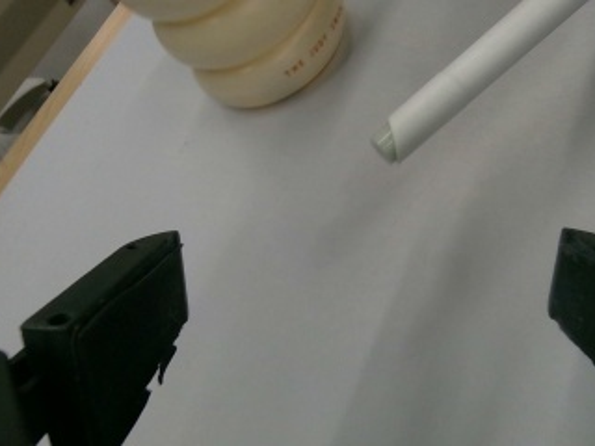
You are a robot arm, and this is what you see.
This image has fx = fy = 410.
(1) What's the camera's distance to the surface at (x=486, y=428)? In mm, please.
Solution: Roughly 132 millimetres.
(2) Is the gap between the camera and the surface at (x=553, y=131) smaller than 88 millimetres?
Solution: nope
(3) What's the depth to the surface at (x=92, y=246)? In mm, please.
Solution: Maybe 270 millimetres.
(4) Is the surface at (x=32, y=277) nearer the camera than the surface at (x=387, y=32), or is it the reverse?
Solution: The surface at (x=387, y=32).
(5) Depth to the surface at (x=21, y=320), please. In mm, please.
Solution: The depth is 270 millimetres.
